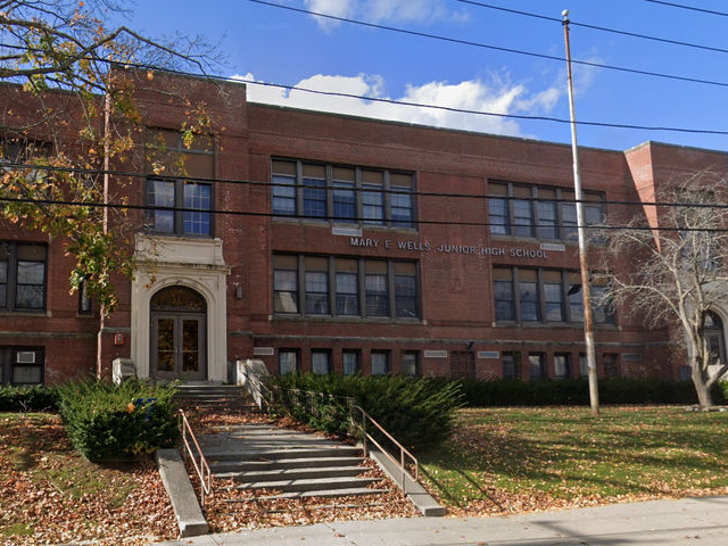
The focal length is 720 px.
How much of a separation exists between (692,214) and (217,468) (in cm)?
2118

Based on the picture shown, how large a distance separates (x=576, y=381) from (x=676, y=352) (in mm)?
6213

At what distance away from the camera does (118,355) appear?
22.9 m

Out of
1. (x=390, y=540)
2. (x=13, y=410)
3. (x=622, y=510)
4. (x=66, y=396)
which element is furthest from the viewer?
(x=13, y=410)

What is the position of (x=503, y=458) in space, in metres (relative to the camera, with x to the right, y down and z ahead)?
(3.02, 4.04, 15.80)

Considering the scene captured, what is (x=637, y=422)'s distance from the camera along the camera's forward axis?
2157 centimetres

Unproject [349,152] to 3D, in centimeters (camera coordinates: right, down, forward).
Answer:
(-58, -484, 2921)

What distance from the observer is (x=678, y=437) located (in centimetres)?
1926

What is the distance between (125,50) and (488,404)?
1723cm

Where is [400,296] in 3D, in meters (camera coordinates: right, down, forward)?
(1.50, 0.95, 29.47)

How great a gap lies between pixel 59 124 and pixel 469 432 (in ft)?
49.9

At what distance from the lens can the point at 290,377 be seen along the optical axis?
19094mm

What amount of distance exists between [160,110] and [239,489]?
1628 centimetres

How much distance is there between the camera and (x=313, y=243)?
28.1m

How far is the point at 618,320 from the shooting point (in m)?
32.9

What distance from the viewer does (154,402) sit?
13.9 meters

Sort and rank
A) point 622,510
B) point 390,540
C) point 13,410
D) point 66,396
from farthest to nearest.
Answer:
point 13,410
point 66,396
point 622,510
point 390,540

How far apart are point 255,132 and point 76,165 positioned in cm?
800

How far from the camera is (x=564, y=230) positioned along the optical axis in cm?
3282

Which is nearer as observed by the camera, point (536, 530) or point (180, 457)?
point (536, 530)

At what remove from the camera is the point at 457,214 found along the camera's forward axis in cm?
3059

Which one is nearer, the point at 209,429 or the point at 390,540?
the point at 390,540

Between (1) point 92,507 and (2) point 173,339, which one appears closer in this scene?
(1) point 92,507
